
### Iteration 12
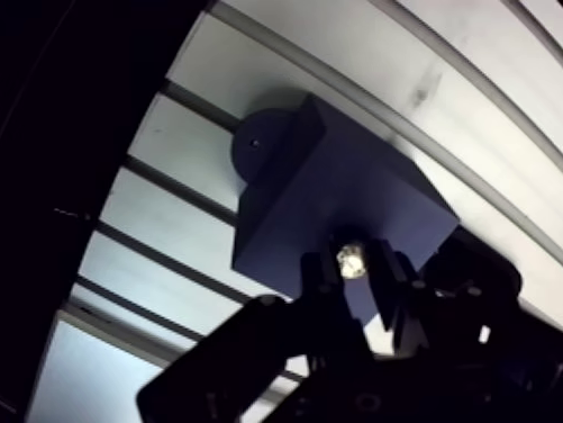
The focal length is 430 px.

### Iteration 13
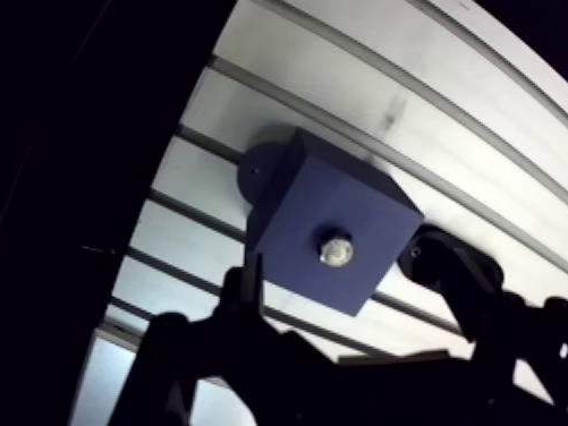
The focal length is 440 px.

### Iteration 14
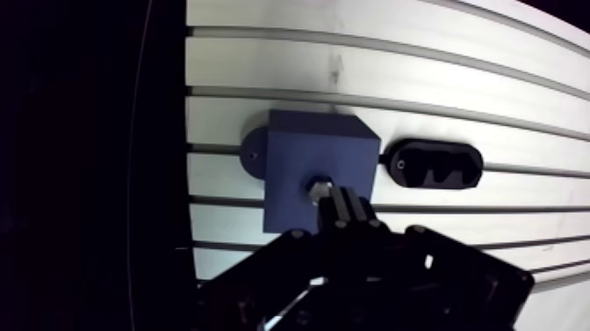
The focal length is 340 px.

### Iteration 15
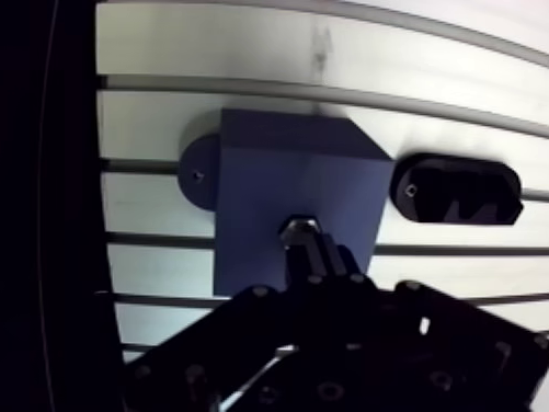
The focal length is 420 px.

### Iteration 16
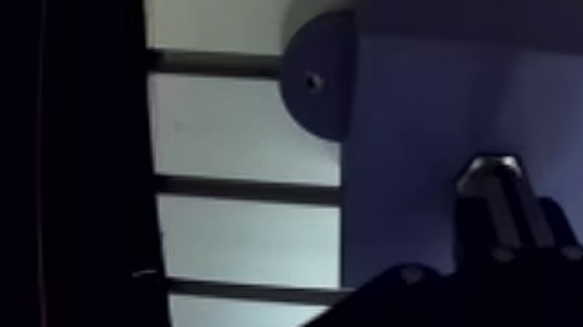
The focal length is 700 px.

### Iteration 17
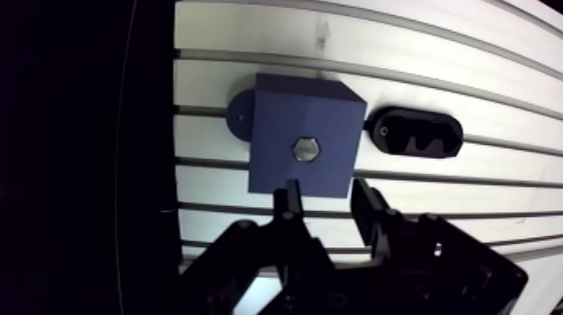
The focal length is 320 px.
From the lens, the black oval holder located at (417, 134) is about 25.3 cm away.
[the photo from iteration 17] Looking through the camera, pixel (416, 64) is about 26.2 cm away.
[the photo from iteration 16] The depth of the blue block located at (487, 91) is 16.2 cm.
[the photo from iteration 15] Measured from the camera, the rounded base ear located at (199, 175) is 23.6 cm away.
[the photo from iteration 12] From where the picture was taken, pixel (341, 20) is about 20.5 cm away.
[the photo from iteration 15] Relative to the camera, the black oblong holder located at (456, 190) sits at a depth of 23.3 cm.
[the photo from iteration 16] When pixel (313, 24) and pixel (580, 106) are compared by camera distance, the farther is pixel (313, 24).
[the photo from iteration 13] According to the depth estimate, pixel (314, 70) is 26.5 cm from the camera.
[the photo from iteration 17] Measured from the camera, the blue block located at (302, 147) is 21.6 cm away.
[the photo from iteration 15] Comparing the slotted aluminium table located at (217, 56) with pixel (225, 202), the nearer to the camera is pixel (225, 202).
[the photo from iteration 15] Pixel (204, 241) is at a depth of 26.9 cm.
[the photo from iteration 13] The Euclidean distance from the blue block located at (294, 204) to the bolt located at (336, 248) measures 3.3 cm.
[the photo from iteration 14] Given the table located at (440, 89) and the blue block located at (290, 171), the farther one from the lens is the table.
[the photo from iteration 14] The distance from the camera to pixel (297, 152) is 21.6 cm.
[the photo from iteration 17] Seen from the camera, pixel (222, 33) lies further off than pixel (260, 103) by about 4.5 cm.
